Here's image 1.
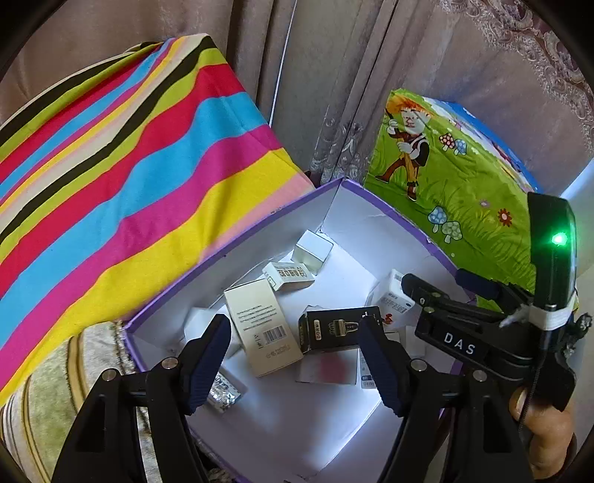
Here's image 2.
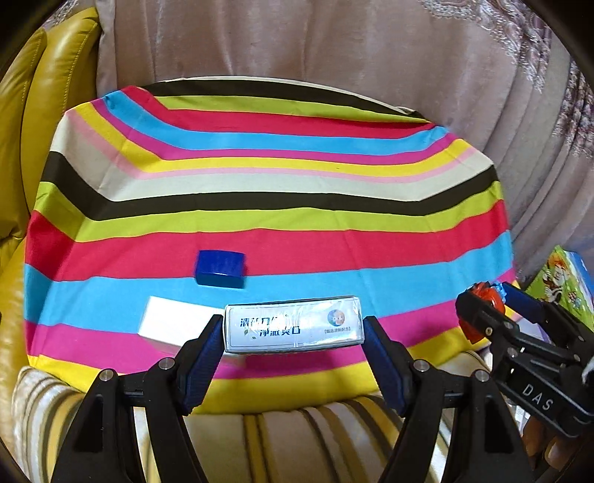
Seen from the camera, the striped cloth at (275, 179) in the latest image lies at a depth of 37 cm.
